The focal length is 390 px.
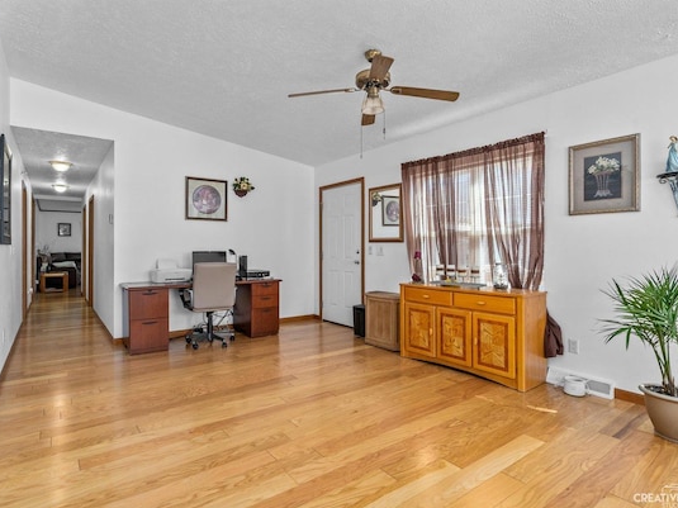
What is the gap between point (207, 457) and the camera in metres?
2.14

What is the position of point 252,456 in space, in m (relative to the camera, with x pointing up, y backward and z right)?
(-1.13, -2.17, -0.48)

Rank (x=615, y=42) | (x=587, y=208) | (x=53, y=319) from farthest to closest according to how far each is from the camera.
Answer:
(x=53, y=319) → (x=587, y=208) → (x=615, y=42)

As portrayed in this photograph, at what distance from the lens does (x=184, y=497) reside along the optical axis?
5.93ft

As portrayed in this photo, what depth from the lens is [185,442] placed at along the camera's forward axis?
2.30 meters

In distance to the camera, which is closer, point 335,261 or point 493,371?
point 493,371

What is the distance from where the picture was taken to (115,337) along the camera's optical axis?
15.0 feet

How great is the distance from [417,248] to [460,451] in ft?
8.42

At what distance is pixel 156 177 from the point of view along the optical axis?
4819 millimetres

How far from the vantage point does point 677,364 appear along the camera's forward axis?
286 centimetres

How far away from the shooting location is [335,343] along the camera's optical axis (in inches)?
186

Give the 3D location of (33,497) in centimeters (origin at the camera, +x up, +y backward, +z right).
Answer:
(-113, -176, -142)

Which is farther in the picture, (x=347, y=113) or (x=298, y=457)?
(x=347, y=113)

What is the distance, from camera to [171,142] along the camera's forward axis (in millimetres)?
4923

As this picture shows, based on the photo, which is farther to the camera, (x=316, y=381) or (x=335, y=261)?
(x=335, y=261)

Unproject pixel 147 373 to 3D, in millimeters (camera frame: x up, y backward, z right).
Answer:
(-1099, -3541, -1768)

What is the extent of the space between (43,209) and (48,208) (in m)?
0.13

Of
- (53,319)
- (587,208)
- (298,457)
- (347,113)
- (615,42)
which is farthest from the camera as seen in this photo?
(53,319)

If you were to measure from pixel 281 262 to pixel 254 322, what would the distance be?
1.24 m

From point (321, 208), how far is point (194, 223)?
196 cm

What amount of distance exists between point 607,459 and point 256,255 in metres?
4.51

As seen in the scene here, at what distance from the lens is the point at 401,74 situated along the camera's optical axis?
319cm

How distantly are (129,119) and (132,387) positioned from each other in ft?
10.4
